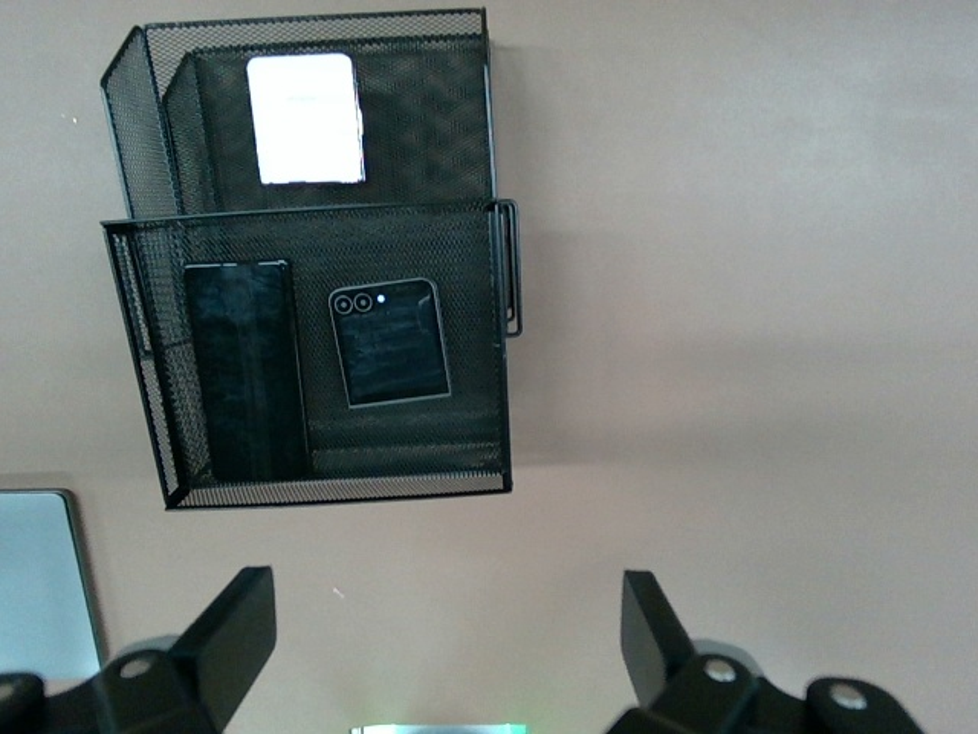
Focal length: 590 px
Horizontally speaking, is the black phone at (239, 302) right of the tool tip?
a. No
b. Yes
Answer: a. No
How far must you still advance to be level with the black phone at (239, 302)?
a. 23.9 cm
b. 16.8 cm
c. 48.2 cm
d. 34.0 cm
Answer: a. 23.9 cm
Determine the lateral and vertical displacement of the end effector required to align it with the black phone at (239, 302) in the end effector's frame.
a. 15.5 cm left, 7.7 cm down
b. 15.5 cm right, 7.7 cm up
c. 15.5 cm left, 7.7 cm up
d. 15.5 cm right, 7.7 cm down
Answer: c. 15.5 cm left, 7.7 cm up
